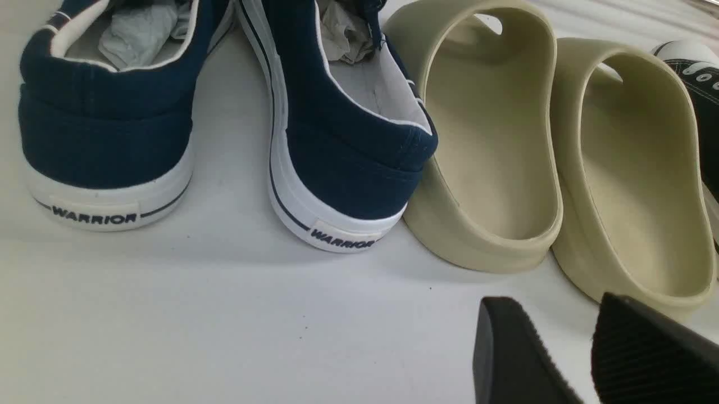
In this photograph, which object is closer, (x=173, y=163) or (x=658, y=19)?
(x=173, y=163)

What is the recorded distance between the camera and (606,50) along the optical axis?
301 millimetres

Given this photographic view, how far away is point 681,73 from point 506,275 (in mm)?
239

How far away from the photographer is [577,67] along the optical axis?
0.305 meters

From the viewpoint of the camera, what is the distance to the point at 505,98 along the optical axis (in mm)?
329

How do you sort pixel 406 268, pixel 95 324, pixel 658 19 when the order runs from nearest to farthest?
1. pixel 95 324
2. pixel 406 268
3. pixel 658 19

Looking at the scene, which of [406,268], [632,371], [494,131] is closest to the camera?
[632,371]

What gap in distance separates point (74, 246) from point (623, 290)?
25.1cm

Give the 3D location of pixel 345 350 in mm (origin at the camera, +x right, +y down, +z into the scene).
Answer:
(-7, 59, 210)

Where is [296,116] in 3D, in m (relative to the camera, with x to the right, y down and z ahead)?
(-0.028, -0.039, 0.218)

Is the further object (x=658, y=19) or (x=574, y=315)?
(x=658, y=19)

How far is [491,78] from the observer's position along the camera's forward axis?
348 mm

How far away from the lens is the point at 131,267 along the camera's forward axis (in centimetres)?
20.5

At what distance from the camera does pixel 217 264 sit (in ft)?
0.714

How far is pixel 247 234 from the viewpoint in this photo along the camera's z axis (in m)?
0.232

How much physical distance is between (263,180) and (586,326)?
181 millimetres

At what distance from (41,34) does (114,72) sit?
5.0 centimetres

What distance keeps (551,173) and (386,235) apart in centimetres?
9.8

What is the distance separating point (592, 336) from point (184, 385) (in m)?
0.196

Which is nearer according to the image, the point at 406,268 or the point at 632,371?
the point at 632,371

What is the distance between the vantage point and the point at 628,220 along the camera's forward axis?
29.9 cm

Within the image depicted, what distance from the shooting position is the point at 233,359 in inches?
7.60

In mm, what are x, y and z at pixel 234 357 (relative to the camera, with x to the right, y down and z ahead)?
(-49, 57, 194)
